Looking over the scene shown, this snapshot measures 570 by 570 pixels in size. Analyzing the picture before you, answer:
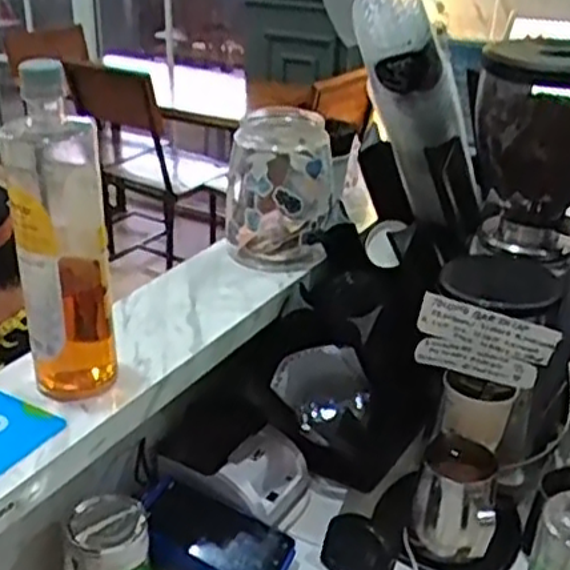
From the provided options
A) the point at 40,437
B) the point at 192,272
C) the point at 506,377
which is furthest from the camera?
the point at 192,272

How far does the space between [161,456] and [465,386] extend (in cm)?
33.8

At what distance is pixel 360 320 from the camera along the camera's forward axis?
812mm

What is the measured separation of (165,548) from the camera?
78.7cm

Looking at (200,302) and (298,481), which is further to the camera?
(298,481)

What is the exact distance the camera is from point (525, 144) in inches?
32.17

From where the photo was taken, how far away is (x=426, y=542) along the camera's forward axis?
867 mm

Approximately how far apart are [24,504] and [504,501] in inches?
21.50

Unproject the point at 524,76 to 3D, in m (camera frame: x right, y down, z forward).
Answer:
(0.227, -0.198, 0.773)

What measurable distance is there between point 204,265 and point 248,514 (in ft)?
0.896

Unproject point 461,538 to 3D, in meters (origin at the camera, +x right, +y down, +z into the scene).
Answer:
(0.180, 0.259, 0.812)

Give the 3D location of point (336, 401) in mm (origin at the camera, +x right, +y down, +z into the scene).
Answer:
(58, 133, 909)

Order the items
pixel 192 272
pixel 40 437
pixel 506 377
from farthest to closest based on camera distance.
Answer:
pixel 192 272, pixel 506 377, pixel 40 437

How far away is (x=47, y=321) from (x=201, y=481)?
0.310m

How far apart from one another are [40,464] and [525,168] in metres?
0.563

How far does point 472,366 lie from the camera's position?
78.2 centimetres

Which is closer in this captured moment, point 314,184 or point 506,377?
point 506,377

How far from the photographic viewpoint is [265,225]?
914 mm

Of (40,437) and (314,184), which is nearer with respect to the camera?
(40,437)

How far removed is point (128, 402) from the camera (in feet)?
2.216

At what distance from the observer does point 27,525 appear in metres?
0.751

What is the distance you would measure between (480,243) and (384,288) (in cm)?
11.4

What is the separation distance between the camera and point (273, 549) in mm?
809
